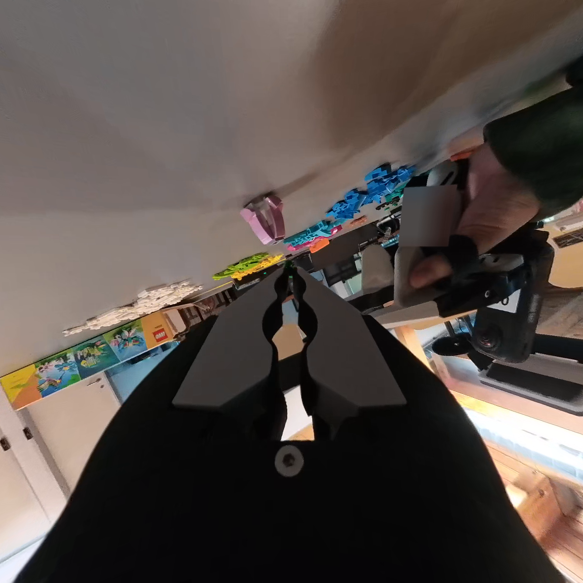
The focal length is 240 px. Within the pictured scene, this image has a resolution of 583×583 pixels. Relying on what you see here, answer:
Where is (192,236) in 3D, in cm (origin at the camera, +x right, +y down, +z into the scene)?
(-6.3, -3.5, 15.7)

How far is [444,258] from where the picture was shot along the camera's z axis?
0.172 metres

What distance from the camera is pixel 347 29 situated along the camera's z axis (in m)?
0.061

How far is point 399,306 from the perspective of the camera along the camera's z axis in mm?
183

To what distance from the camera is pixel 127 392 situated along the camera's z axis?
3.485 m

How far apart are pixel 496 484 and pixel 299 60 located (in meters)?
0.108

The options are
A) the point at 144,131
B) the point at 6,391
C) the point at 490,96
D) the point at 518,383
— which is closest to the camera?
the point at 144,131

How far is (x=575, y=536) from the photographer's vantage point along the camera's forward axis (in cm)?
202.8

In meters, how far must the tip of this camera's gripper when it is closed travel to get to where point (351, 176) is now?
0.088

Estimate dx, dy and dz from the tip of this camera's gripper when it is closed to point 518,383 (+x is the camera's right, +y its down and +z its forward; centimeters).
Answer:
(72.9, 30.9, 63.2)

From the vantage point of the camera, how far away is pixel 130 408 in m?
0.064

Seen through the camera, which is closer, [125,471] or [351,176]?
[125,471]

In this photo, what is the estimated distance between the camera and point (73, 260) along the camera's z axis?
115 mm

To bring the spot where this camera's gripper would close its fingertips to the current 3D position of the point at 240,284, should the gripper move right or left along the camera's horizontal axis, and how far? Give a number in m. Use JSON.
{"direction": "left", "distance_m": 0.106}

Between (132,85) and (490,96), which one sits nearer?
(132,85)

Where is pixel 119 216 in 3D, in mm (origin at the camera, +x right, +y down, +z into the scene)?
(-68, -30, 97)

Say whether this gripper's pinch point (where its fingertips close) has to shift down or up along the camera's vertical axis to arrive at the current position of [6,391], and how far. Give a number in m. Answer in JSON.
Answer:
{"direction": "down", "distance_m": 0.176}

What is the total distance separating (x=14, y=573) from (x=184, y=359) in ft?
18.068

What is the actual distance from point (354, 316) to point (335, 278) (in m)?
2.853

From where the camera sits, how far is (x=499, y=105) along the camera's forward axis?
0.173 meters

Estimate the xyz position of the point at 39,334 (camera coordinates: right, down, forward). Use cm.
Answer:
(-23.8, 4.1, 23.1)

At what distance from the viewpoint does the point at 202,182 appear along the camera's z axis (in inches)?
3.89

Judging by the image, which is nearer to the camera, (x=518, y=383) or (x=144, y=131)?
(x=144, y=131)

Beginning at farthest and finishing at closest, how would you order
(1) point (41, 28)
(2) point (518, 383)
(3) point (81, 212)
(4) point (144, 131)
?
(2) point (518, 383) → (3) point (81, 212) → (4) point (144, 131) → (1) point (41, 28)

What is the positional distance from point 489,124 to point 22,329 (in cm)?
37.4

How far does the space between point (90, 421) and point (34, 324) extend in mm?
4370

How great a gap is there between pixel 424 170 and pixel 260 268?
1.027ft
